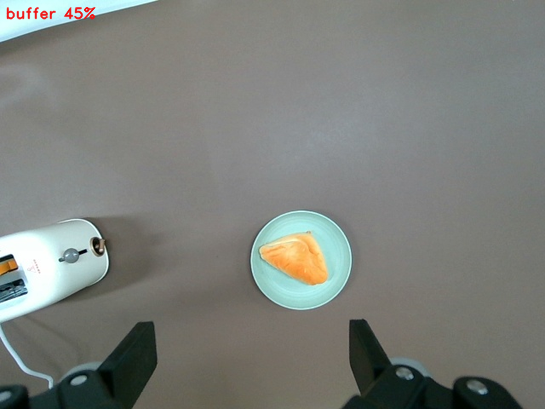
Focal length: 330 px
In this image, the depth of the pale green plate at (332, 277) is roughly 66.1 centimetres.
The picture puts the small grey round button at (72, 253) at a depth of 52.9 centimetres.
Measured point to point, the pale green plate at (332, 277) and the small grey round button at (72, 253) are 46.8 centimetres apart.
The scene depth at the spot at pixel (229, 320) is 68.1 centimetres.
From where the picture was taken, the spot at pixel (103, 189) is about 66.1 centimetres away.
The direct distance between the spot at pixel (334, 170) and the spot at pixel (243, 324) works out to 36.6 centimetres.
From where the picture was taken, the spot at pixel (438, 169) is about 65.9 centimetres away.
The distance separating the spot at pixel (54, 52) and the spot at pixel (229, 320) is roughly 64.1 centimetres.
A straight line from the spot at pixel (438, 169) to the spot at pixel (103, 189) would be 67.8 centimetres long.
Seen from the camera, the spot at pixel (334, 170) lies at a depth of 65.9 centimetres.
